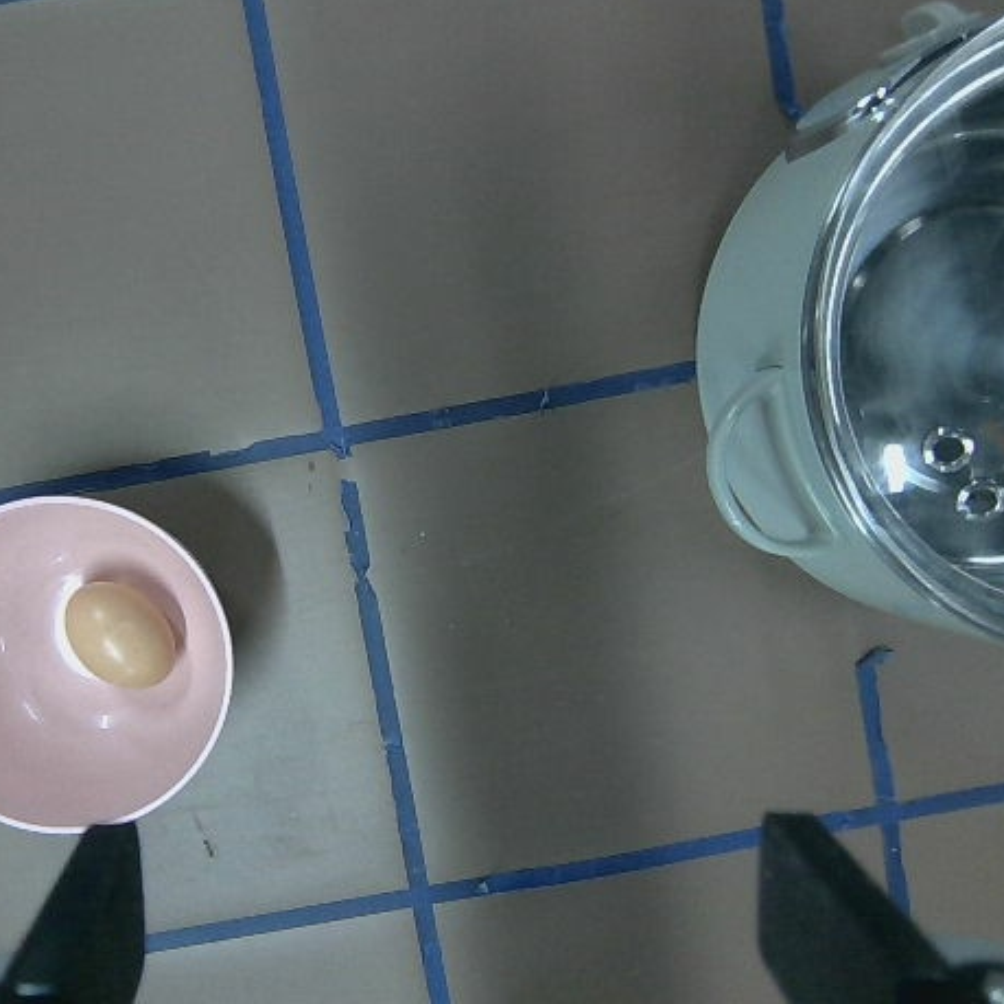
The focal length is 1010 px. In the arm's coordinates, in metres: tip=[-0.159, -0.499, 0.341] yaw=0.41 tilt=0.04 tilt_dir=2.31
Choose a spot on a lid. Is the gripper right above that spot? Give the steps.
Lid: pixel (935, 281)
Going straight down, the gripper lands at: (399, 551)
Error right in the image ~ 0.240 m
Error up in the image ~ 0.125 m
Image right, in the arm's axes = (cos(yaw), sin(yaw)) = (cos(0.41), sin(0.41)) = (0.917, 0.399)
Image up, in the arm's axes = (-sin(yaw), cos(yaw)) = (-0.399, 0.917)
Move = error right * image right + error up * image up = 0.240 * (0.917, 0.399) + 0.125 * (-0.399, 0.917) = (0.170, 0.210) m
New position = tip + move = (-0.159, -0.499) + (0.170, 0.210) = (0.011, -0.289) m
Distance to move = sqrt(0.170**2 + 0.210**2) = 0.270 m
Lined up (within 0.02 m)? 0.270 >= 0.02, so no
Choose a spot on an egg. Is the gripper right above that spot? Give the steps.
Egg: pixel (119, 631)
Going straight down, the gripper lands at: (399, 551)
Error right in the image ~ -0.131 m
Error up in the image ~ -0.030 m
Image right, in the arm's axes = (cos(yaw), sin(yaw)) = (cos(0.41), sin(0.41)) = (0.917, 0.399)
Image up, in the arm's axes = (-sin(yaw), cos(yaw)) = (-0.399, 0.917)
Move = error right * image right + error up * image up = -0.131 * (0.917, 0.399) + (-0.030) * (-0.399, 0.917) = (-0.108, -0.080) m
New position = tip + move = (-0.159, -0.499) + (-0.108, -0.080) = (-0.267, -0.579) m
Distance to move = sqrt((-0.108)**2 + (-0.080)**2) = 0.134 m
Lined up (within 0.02 m)? 0.134 >= 0.02, so no
